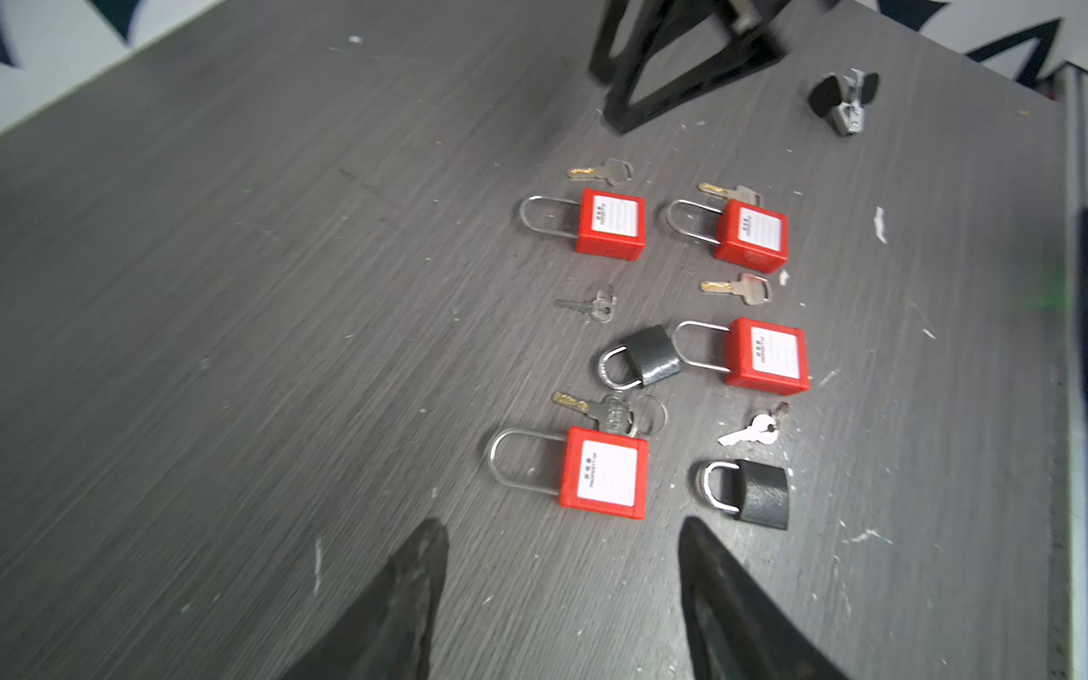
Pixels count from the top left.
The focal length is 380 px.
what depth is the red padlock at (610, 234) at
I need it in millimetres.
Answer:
~256 millimeters
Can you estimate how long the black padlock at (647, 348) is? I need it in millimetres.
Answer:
~50 millimeters
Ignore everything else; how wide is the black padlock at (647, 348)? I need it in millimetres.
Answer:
~31 millimeters
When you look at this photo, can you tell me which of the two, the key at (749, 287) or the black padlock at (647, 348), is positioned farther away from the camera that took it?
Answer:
the key
